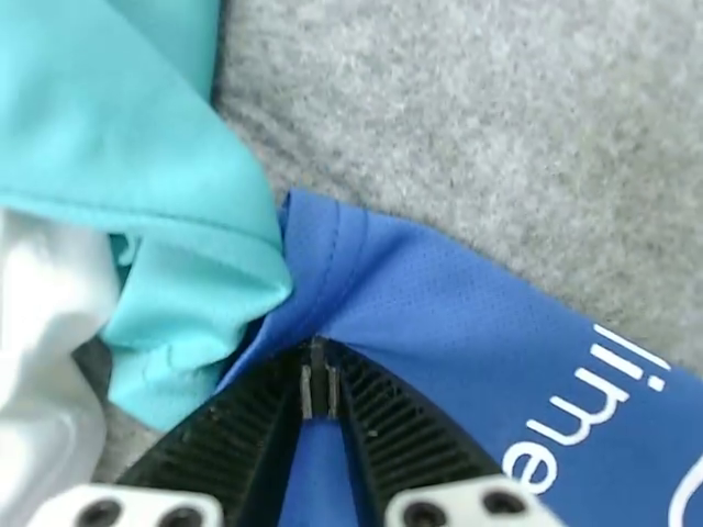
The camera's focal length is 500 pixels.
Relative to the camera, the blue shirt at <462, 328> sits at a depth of 115 mm.
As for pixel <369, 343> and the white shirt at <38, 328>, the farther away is pixel <369, 343>.
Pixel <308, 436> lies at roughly 120 mm from the camera.
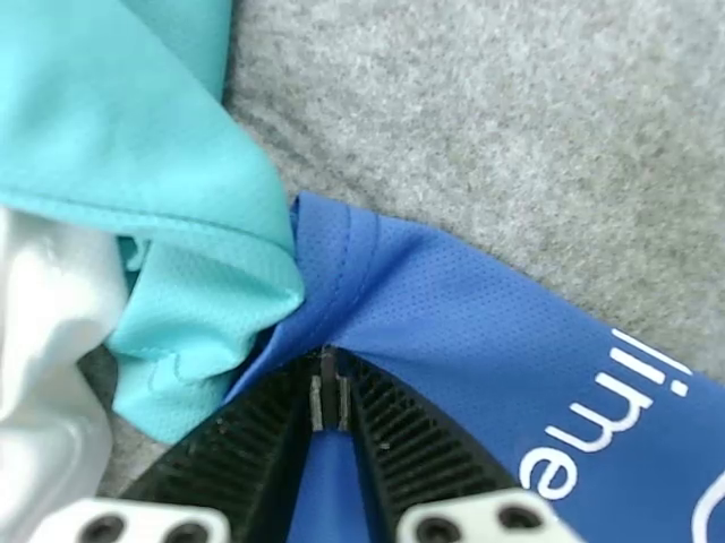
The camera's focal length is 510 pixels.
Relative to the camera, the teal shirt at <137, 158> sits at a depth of 82 mm.
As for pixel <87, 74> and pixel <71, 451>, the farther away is pixel <71, 451>.
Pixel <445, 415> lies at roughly 98 mm from the camera.
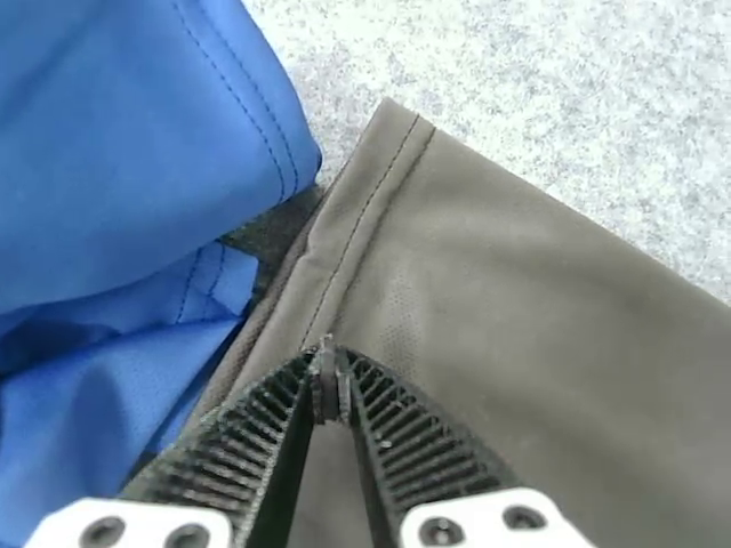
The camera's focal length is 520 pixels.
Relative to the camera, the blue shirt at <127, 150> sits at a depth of 100 mm.
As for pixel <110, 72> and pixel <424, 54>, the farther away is pixel <424, 54>.
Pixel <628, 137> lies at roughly 178 mm from the camera.
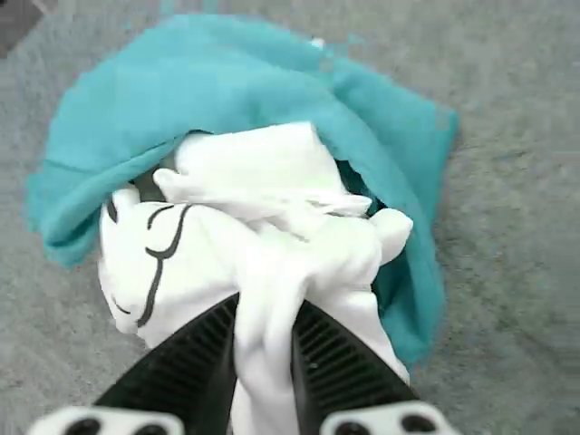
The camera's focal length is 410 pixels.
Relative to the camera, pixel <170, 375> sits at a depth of 87 mm.
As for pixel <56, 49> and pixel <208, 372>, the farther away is pixel <56, 49>.
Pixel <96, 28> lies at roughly 243 mm from the camera.
